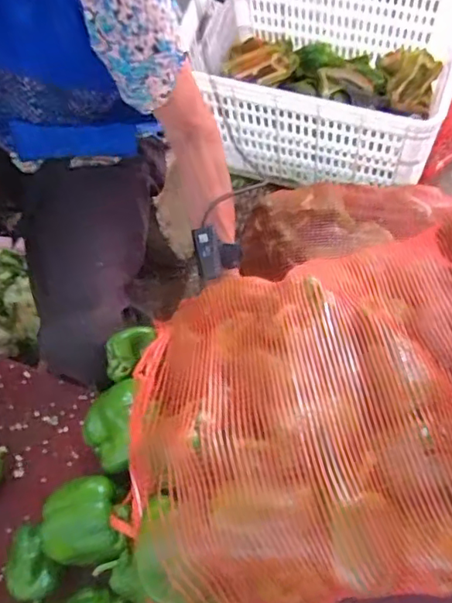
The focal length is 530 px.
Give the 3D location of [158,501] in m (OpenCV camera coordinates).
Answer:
(-0.059, 0.190, 0.492)

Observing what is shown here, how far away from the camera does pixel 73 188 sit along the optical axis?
843 mm

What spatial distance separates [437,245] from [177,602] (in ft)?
1.685

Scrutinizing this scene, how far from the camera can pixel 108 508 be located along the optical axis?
24.33 inches

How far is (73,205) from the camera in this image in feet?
2.835

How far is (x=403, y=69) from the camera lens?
115.9 cm

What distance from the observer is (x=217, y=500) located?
47.7cm

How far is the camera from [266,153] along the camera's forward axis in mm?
1153

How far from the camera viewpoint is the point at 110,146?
78.6cm

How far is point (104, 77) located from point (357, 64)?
711 mm

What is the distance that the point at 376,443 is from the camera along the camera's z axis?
1.581 feet

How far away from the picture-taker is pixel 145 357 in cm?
65.4

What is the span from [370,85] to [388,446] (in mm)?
935

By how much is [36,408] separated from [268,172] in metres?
0.734

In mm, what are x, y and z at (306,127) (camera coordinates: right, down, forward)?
(164, -323, 1030)

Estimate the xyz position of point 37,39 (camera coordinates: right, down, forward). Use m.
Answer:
(-0.204, -0.287, 0.644)
